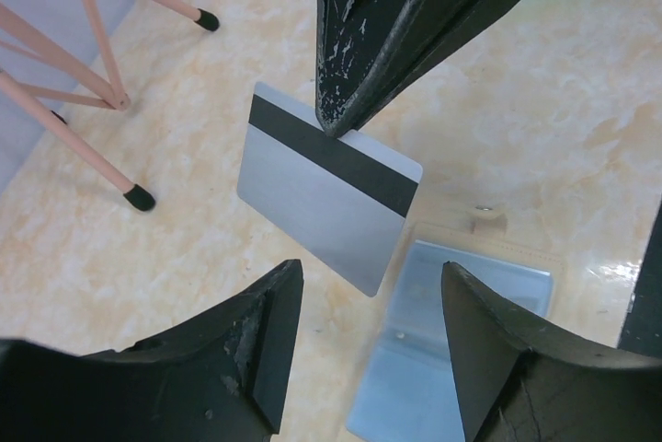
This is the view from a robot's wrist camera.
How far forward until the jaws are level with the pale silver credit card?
0.021 meters
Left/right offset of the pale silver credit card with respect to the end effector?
Left 0.014 meters
